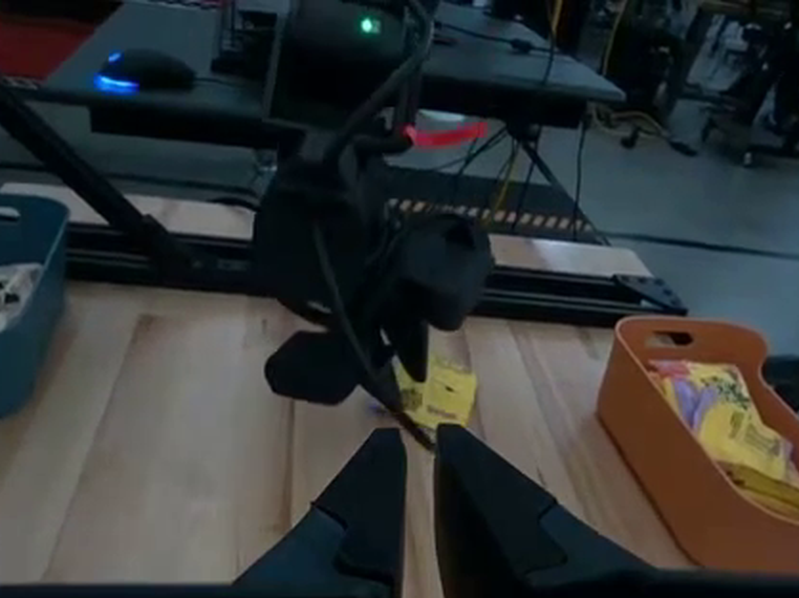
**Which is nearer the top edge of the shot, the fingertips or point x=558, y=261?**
point x=558, y=261

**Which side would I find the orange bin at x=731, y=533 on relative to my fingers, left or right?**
right

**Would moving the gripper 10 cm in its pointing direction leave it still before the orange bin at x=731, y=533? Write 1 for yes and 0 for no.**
1

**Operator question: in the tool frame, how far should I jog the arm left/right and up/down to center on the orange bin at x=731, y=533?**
22.7 cm to the right; 18.4 cm down

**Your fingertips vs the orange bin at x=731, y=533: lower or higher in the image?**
higher

